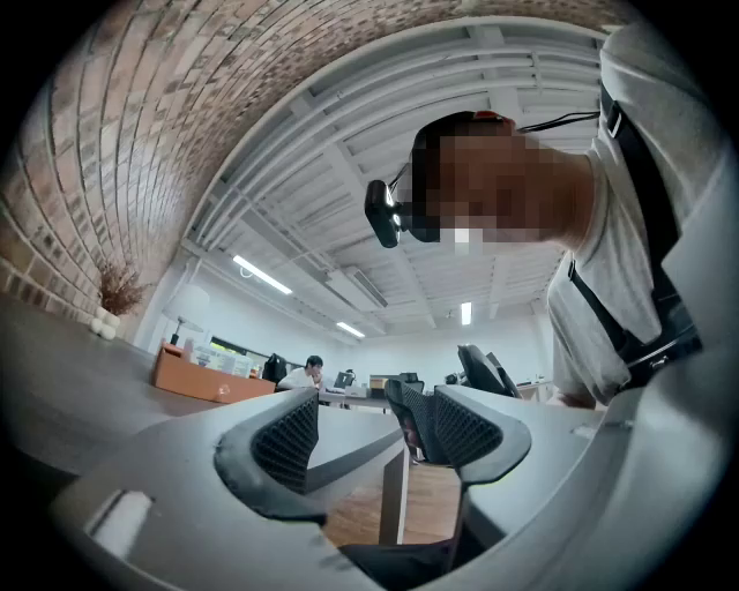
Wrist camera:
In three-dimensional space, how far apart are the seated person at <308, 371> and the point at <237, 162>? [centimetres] Estimated: 247.3 centimetres.
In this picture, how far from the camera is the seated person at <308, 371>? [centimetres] About 200.2 centimetres.
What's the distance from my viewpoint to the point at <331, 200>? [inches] The point at <331, 200> sits about 72.2 inches away.
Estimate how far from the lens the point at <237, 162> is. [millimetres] 1221 millimetres.
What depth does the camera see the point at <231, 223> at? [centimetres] The camera is 162.7 centimetres from the point at <231, 223>.
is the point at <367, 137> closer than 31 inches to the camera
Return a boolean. False
